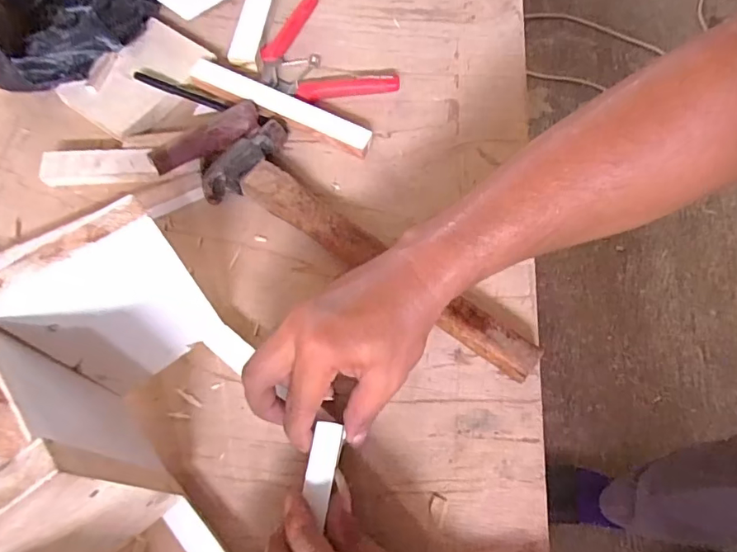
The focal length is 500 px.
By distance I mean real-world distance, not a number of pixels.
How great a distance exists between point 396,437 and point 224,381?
13.5 centimetres

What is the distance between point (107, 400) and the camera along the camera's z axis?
1.044 feet

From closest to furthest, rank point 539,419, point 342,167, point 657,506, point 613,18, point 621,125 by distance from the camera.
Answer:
1. point 621,125
2. point 539,419
3. point 342,167
4. point 657,506
5. point 613,18

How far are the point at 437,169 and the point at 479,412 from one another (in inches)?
8.38

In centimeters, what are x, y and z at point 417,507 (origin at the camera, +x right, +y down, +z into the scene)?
(3.3, 15.6, 33.9)

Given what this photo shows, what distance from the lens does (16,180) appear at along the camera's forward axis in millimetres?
450

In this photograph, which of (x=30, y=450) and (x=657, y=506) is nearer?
(x=30, y=450)

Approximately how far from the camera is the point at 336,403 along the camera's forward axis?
0.35 meters

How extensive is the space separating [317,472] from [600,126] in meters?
0.28

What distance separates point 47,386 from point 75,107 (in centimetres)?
32.5

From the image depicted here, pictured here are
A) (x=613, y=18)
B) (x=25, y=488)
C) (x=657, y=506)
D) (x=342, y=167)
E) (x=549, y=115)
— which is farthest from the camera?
(x=613, y=18)

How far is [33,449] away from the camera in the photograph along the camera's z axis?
20.1cm

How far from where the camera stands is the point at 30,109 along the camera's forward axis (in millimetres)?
477

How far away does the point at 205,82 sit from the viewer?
47.8 centimetres

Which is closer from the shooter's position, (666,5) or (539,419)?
(539,419)

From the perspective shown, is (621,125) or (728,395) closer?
(621,125)

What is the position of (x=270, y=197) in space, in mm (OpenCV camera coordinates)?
(-82, -65, 418)

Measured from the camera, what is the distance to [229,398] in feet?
1.22

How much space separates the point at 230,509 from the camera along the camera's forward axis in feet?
1.11

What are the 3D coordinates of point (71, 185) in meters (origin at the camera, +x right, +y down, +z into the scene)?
(-0.264, -0.080, 0.446)

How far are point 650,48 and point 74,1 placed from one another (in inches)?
60.47

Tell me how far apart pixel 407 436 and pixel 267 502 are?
0.10 m

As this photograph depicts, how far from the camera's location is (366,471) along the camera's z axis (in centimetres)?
34.8
